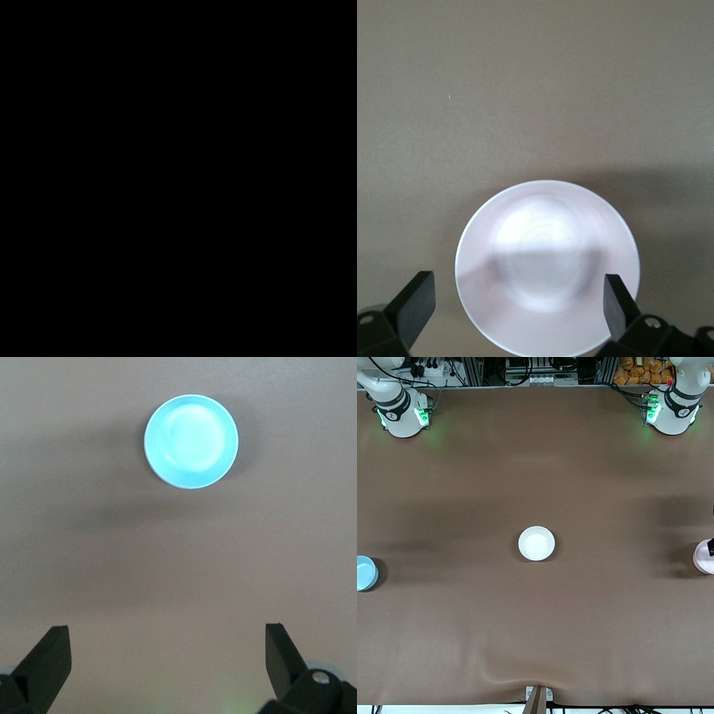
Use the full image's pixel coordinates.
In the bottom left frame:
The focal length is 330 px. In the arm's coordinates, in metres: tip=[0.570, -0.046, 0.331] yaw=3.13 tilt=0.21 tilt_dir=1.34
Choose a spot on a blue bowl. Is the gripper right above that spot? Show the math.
Blue bowl: at (192, 441)
Where the gripper would land: (189, 482)
Gap right in the image ≈ 0.003 m
Gap up in the image ≈ 0.052 m
Image right, in the arm's axes = (cos(yaw), sin(yaw)) = (cos(3.13), sin(3.13)) = (-1.000, 0.012)
Image up, in the arm's axes = (-sin(yaw), cos(yaw)) = (-0.012, -1.000)
Move = gap right × image right + gap up × image up = 0.003 × (-1.000, 0.012) + 0.052 × (-0.012, -1.000) = (-0.004, -0.052) m
Target = tip + move = (0.570, -0.046) + (-0.004, -0.052) = (0.566, -0.098) m
Length of the move = √((-0.004)² + (-0.052)²) = 0.052 m
Lined up (within 0.02 m)? 0.052 ≥ 0.02, so no
